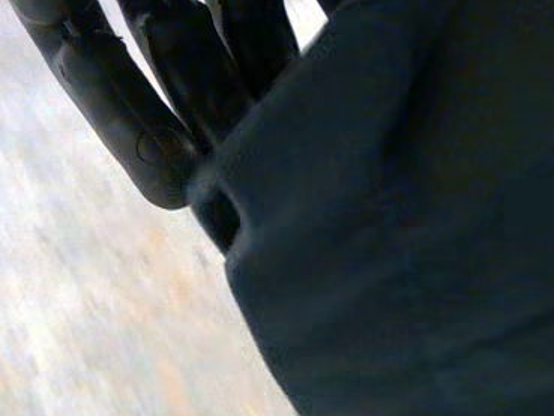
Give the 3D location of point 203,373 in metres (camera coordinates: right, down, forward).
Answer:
(-0.071, 0.161, 0.580)

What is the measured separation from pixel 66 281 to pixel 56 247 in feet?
0.15

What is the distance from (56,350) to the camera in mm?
615

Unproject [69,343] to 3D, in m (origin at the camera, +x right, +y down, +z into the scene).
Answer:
(-0.211, 0.139, 0.616)

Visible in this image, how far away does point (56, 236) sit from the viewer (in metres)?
0.67

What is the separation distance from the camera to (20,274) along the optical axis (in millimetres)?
656

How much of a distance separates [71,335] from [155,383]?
10.7cm

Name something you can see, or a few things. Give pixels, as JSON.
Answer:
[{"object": "garment", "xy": [553, 265]}]

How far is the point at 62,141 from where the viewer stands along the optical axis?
722 millimetres

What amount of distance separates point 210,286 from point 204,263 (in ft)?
0.09

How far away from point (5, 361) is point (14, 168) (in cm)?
22.9

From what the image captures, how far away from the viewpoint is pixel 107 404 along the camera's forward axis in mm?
584

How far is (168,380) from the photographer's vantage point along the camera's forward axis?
1.912 ft

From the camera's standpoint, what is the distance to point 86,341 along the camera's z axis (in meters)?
0.61

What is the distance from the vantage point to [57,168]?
70.8cm
